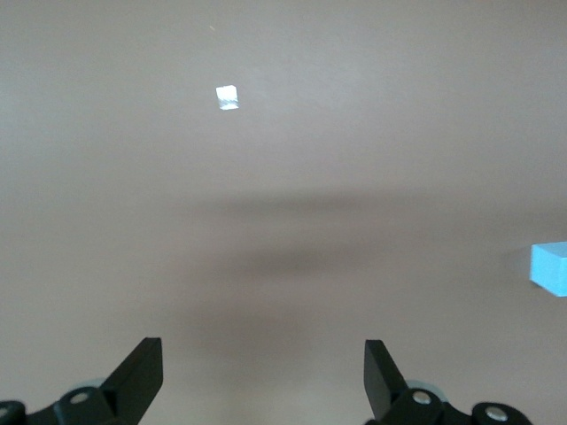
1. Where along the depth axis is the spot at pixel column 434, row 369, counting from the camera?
597 millimeters
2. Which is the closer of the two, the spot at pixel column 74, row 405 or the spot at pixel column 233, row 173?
the spot at pixel column 74, row 405
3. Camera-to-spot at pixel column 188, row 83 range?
493 millimeters
